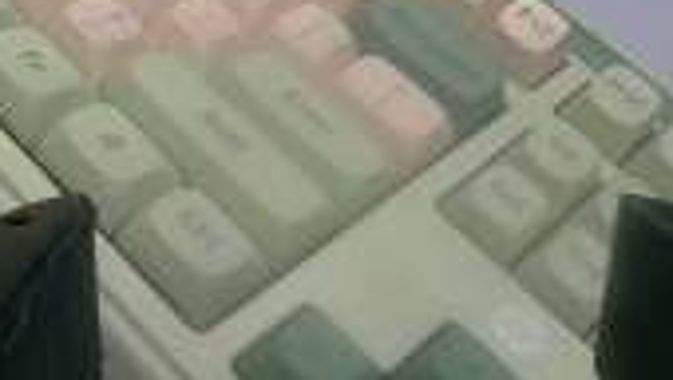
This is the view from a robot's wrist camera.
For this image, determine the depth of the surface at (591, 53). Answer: 222 millimeters.
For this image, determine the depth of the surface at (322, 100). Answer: 175 millimeters.
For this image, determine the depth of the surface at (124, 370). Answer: 139 millimeters.
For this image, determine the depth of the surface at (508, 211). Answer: 171 millimeters.
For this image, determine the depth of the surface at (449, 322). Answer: 155 millimeters.
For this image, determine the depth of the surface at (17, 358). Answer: 71 millimeters.
